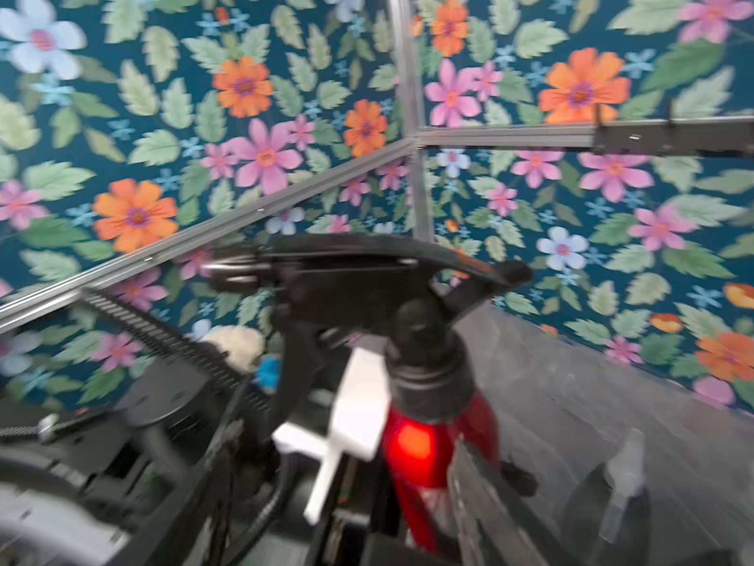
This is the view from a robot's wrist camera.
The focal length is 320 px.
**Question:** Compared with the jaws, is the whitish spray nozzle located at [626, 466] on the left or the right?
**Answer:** right

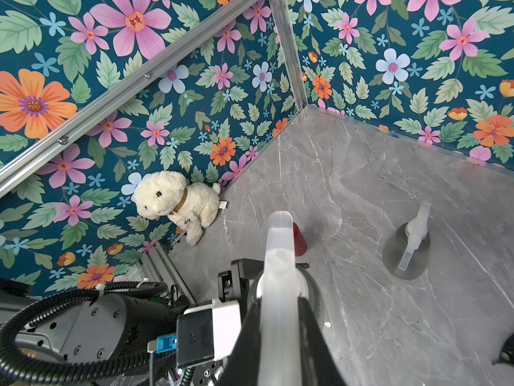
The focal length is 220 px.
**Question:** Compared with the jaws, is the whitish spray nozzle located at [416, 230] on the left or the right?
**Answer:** right

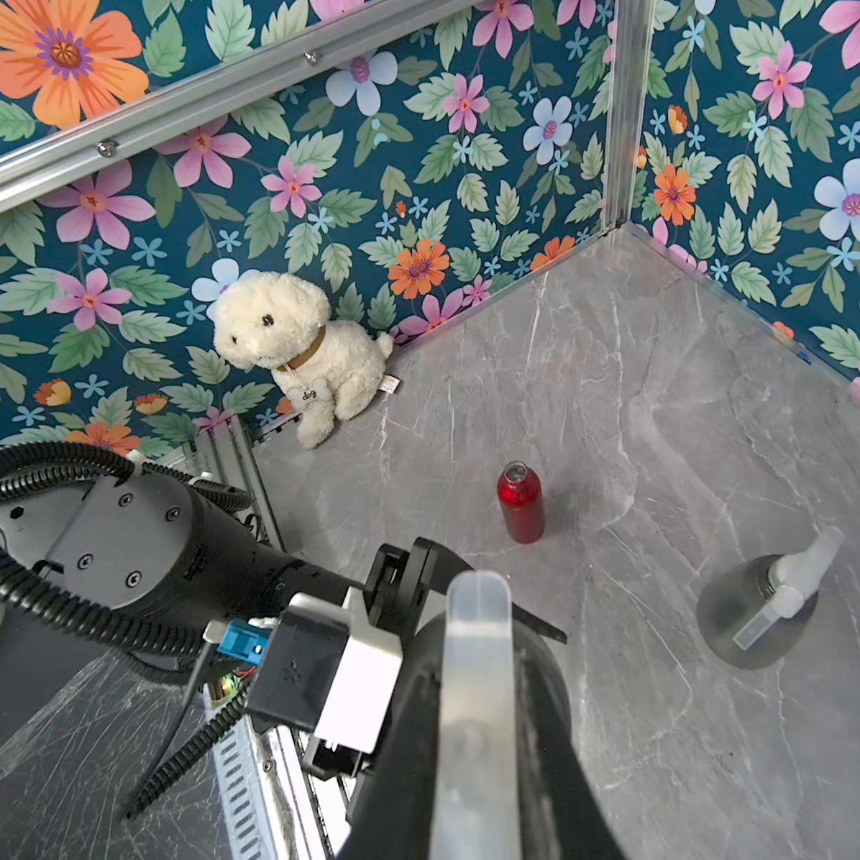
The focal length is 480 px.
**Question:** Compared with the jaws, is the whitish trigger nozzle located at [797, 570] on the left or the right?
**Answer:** right

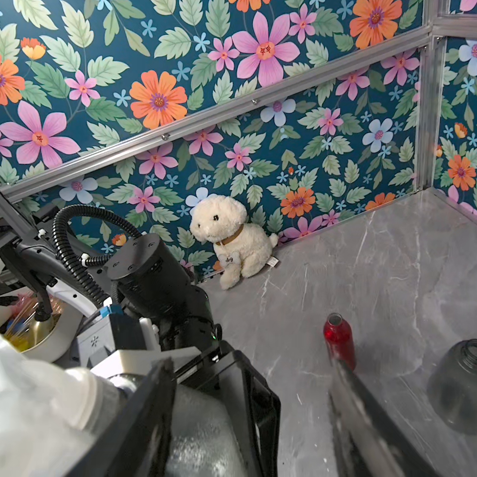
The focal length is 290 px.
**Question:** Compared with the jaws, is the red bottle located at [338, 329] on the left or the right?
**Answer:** right

